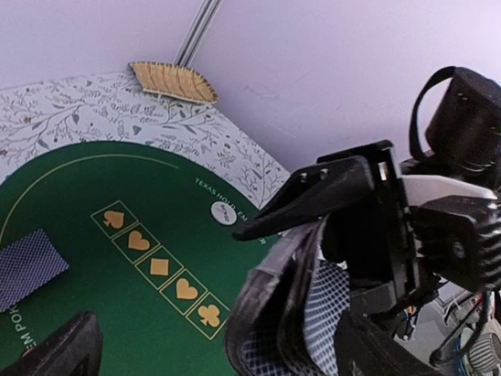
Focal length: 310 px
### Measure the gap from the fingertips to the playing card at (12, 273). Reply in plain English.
From the end effector fingertips to the playing card at (12, 273) it is 0.299 m.

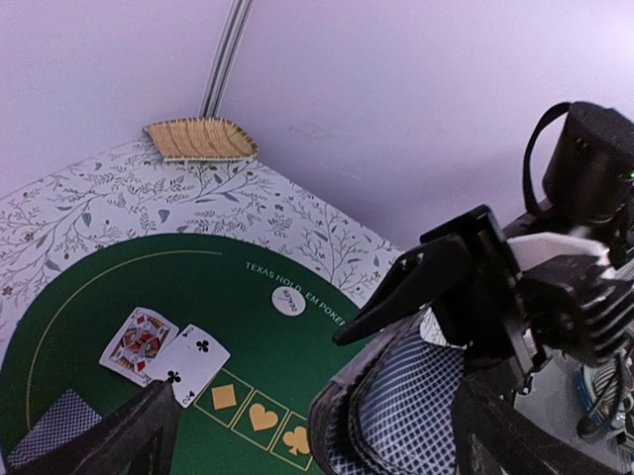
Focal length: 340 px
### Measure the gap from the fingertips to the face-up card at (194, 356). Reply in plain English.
From the end effector fingertips to the face-up card at (194, 356) it is 0.275 m.

